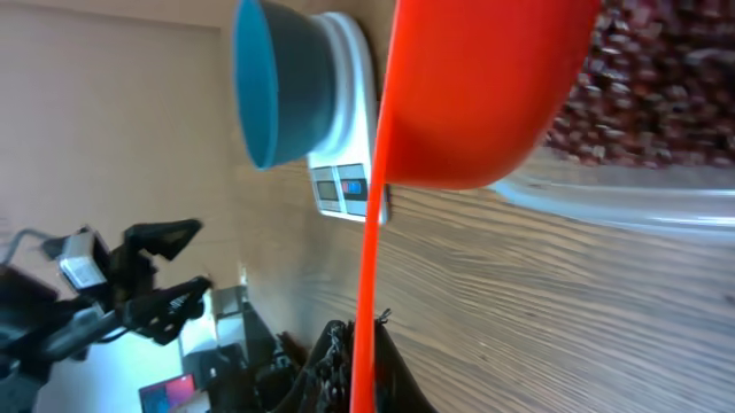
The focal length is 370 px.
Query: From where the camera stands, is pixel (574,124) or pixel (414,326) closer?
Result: pixel (574,124)
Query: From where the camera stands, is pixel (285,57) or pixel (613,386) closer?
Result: pixel (613,386)
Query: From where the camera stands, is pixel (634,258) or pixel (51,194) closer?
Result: pixel (634,258)
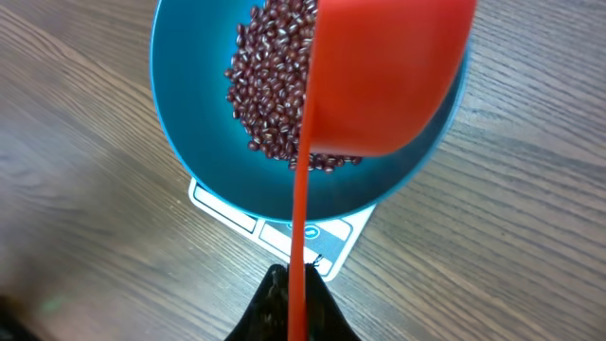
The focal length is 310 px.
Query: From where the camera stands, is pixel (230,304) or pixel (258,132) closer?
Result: pixel (258,132)
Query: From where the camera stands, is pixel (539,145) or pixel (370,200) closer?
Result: pixel (370,200)
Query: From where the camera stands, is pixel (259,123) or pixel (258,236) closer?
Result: pixel (259,123)
